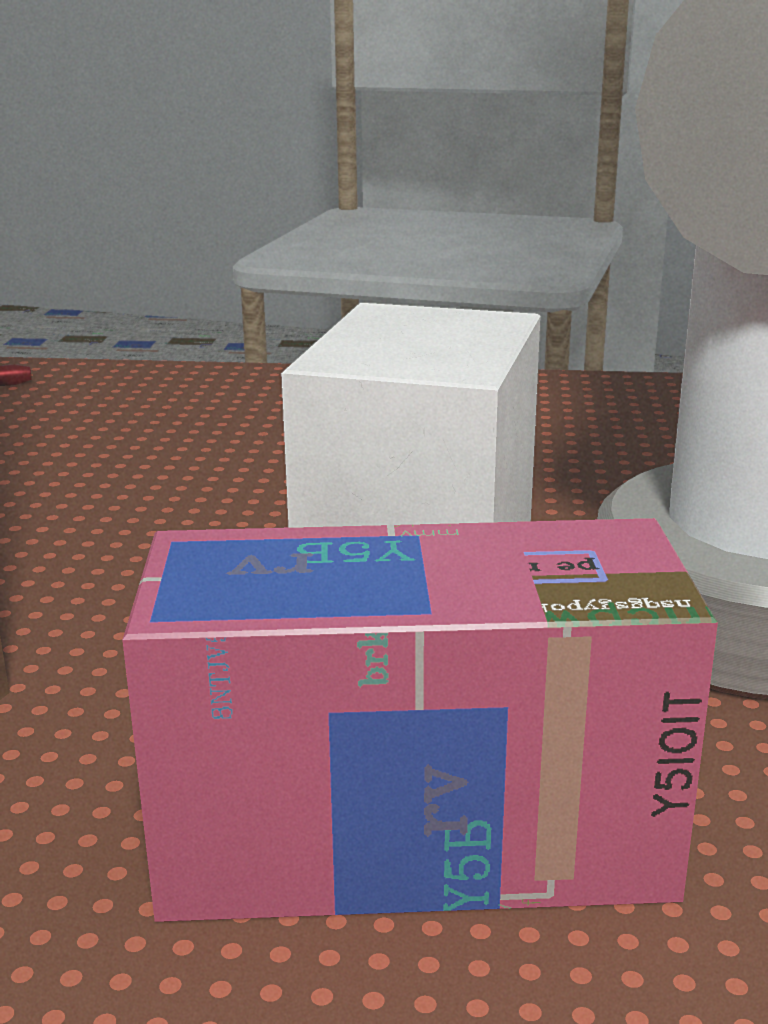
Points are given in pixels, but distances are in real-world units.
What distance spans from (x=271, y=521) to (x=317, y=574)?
195 millimetres

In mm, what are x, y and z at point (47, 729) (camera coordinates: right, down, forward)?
(-91, 59, 323)

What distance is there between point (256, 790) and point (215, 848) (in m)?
0.017

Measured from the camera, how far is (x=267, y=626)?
23.0 cm

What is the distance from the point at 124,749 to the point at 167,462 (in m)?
0.201

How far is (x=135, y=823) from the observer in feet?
0.943

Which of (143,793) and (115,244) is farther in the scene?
(115,244)

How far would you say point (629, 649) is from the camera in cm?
23.3

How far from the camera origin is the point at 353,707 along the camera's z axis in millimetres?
236

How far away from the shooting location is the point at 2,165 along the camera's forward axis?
293.3cm

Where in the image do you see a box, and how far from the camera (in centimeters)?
[417, 717], 23.8 centimeters

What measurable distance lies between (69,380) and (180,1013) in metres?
0.413

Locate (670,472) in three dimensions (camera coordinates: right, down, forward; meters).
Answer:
(0.094, -0.013, 0.392)

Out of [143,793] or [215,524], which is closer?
[143,793]

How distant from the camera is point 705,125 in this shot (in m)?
0.287

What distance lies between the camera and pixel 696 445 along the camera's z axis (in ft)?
1.110

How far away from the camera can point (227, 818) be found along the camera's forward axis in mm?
246

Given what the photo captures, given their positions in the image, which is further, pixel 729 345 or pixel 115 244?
pixel 115 244
